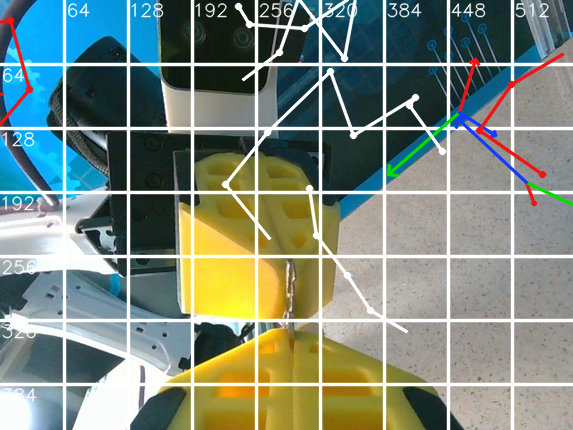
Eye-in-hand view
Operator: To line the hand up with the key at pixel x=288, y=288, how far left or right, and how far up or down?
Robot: Approximately 0.1 cm left and 1.9 cm up.
